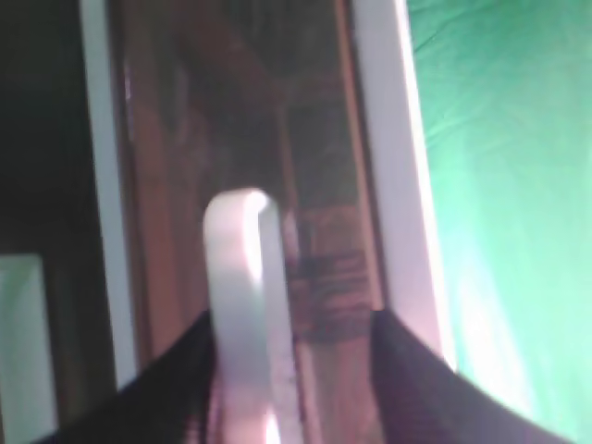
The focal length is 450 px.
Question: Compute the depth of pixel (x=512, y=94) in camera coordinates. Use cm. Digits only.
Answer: 35.6

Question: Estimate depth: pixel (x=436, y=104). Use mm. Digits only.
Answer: 363

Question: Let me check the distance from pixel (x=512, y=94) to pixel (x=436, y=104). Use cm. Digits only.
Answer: 5.8

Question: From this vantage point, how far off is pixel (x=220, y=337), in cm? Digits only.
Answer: 10.2

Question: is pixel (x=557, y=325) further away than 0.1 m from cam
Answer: Yes.

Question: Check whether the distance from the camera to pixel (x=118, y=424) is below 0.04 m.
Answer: No.

